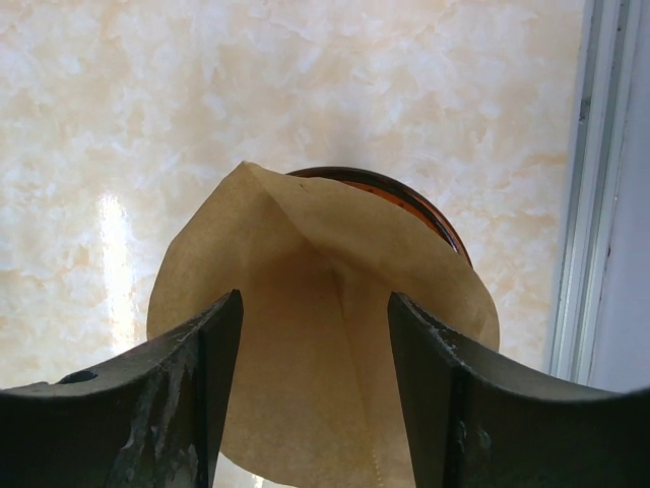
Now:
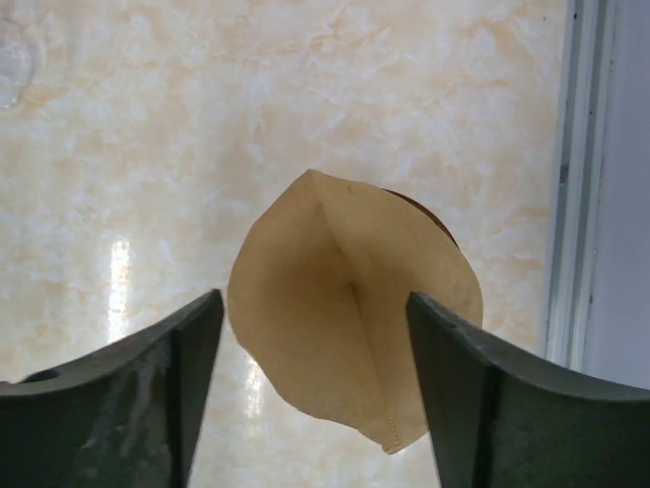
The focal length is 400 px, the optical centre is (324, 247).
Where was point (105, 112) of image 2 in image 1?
[28, 65]
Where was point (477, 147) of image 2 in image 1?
[481, 84]
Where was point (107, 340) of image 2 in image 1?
[74, 330]
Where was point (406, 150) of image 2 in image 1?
[396, 92]
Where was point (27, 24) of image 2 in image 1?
out of view
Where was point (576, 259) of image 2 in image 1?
[595, 211]
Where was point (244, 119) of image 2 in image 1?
[198, 65]
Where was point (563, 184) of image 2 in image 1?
[583, 123]
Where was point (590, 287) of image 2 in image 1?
[610, 241]
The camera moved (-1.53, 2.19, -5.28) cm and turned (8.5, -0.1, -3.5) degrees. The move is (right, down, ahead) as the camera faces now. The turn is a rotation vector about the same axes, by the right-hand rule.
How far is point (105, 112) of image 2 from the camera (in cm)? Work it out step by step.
Match in image 1: (28, 65)
Lens distortion: small
Corrected for the turn = (28, 65) rotated by (-8.5, 0.1, 3.5) degrees = (55, 116)
Parallax in x = 55 - 105 = -50 px
Pixels from centre = 55 - 324 = -269 px
Depth = (focal length * move right - pixels from centre * move ahead) / parallax = (400 * (-1.53) - (-269) * (-5.28)) / (-50) = (-612 - 1420.32) / (-50) = -2032.32 / (-50) = 40.6 cm
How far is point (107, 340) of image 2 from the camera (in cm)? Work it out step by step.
Match in image 1: (74, 330)
Lens distortion: small
Corrected for the turn = (74, 330) rotated by (-8.5, 0.1, 3.5) degrees = (58, 378)
Parallax in x = 58 - 107 = -49 px
Pixels from centre = 58 - 324 = -266 px
Depth = (focal length * move right - pixels from centre * move ahead) / parallax = (400 * (-1.53) - (-266) * (-5.28)) / (-49) = (-612 - 1404.48) / (-49) = -2016.48 / (-49) = 41.2 cm
